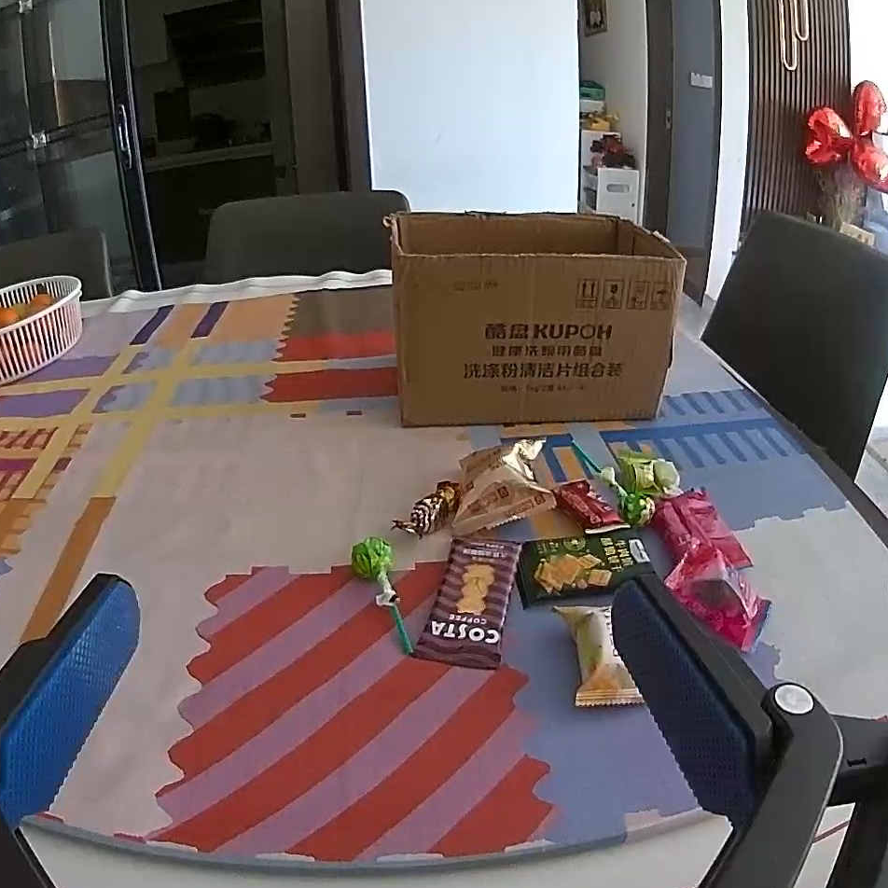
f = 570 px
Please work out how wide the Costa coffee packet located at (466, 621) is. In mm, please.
about 41 millimeters
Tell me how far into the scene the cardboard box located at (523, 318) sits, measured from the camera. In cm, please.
about 42.3 centimeters
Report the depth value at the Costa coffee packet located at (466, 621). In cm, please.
about 29.8 centimeters
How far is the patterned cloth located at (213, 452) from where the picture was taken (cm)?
about 46.9 centimeters
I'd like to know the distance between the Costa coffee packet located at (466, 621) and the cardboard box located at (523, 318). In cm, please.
about 23.4 centimeters
